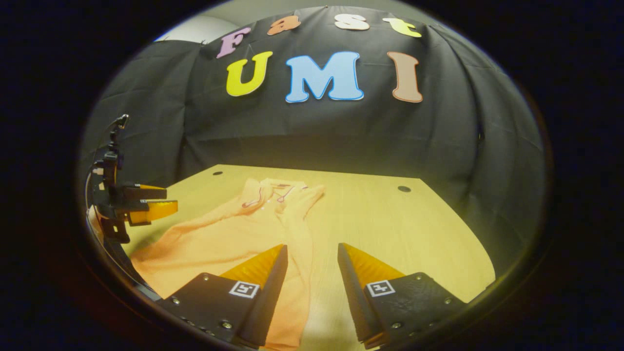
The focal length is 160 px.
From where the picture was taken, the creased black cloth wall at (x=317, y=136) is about 67.0 cm away.
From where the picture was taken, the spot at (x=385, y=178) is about 63.5 cm away.
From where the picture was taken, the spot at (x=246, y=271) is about 8.9 cm away.
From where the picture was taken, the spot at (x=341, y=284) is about 20.0 cm away.
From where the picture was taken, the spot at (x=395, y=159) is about 63.1 cm away.
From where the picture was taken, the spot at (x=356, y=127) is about 61.4 cm away.
